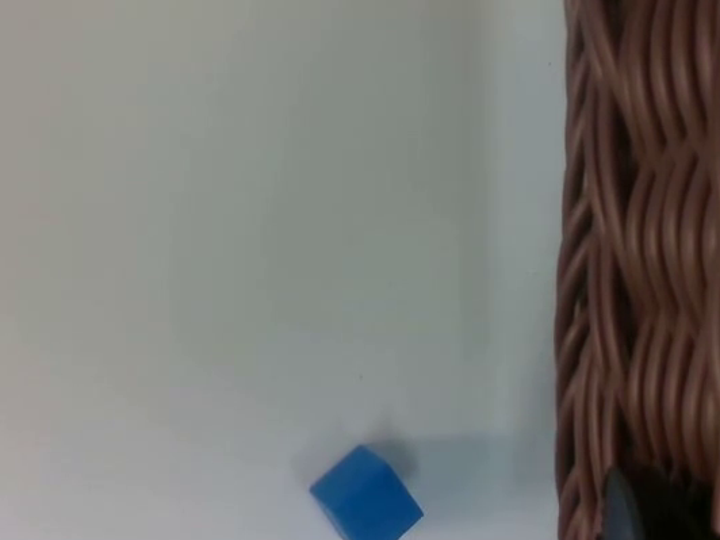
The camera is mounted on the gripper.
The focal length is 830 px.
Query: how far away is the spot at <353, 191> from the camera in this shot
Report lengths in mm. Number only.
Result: 344
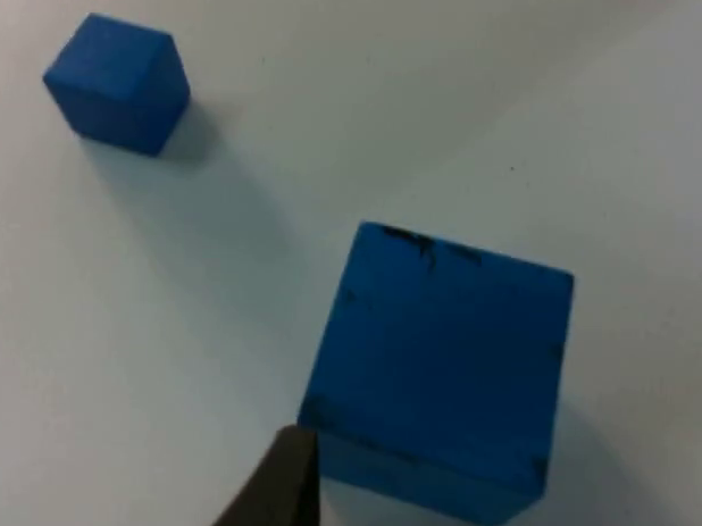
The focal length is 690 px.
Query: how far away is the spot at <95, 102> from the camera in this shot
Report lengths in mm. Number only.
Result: 211
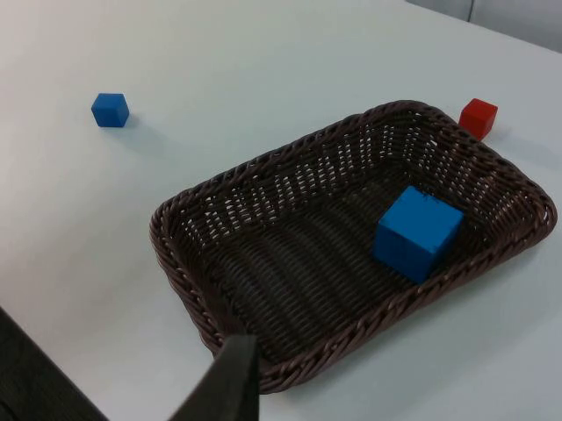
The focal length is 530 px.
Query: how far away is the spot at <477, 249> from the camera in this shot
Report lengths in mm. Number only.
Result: 478
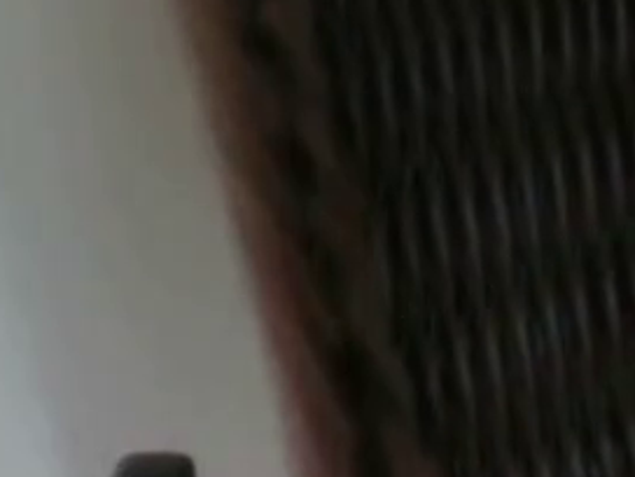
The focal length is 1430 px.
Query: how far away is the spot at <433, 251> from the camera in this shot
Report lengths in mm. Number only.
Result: 247
